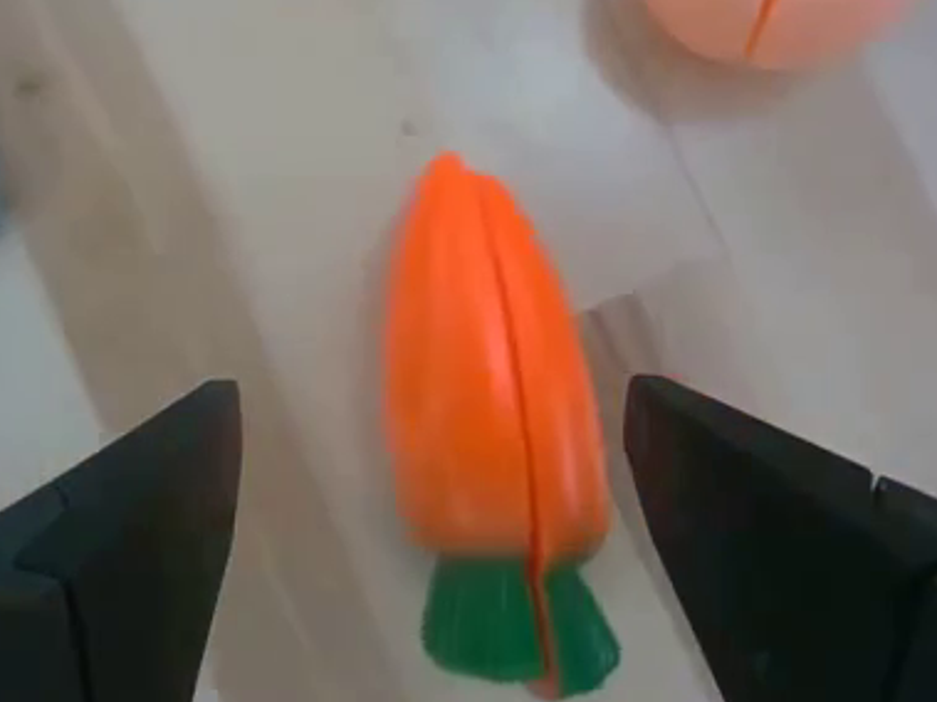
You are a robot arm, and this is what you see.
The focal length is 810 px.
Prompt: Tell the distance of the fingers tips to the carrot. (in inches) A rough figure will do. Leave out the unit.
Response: 1

